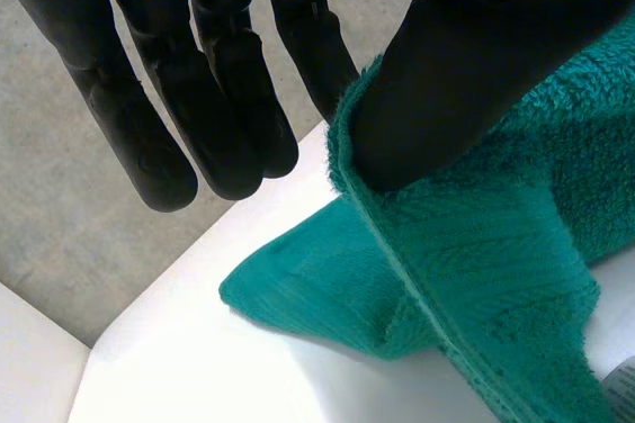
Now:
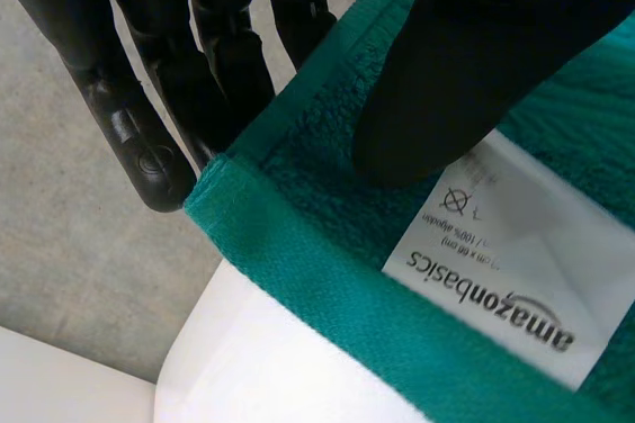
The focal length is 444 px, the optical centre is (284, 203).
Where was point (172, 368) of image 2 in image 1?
[111, 337]
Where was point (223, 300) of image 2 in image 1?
[170, 290]
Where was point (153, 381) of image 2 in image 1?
[89, 346]
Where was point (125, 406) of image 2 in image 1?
[61, 358]
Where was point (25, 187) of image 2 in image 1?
[33, 153]
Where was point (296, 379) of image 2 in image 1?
[210, 349]
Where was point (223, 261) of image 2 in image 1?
[179, 259]
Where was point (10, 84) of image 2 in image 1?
[48, 69]
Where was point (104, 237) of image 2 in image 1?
[85, 212]
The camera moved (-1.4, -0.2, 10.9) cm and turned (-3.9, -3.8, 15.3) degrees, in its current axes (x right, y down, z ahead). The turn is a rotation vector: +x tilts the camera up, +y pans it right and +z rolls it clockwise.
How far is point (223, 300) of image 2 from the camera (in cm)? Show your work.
In image 1: (170, 290)
Lens distortion: small
Corrected for the turn = (170, 290) rotated by (3.9, 3.8, -15.3) degrees = (224, 281)
Shift in y = 281 − 300 = -19 px
Pixels from centre = 281 − 203 = 78 px
Depth = (focal length × move down − pixels from centre × move ahead) ÷ shift = (444 × (-0.2) − 78 × 10.9) ÷ (-19) = (-88.8 − 850.2) ÷ (-19) = -939 ÷ (-19) = 49.4 cm
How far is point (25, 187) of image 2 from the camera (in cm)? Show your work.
In image 1: (33, 153)
Lens distortion: small
Corrected for the turn = (33, 153) rotated by (3.9, 3.8, -15.3) degrees = (61, 187)
Shift in x = 61 − 25 = 36 px
Pixels from centre = 61 − 284 = -223 px
Depth = (focal length × move right − pixels from centre × move ahead) ÷ shift = (444 × (-1.4) − (-223) × 10.9) ÷ 36 = (-621.6 − (-2430.7)) ÷ 36 = 1809.1 ÷ 36 = 50.3 cm
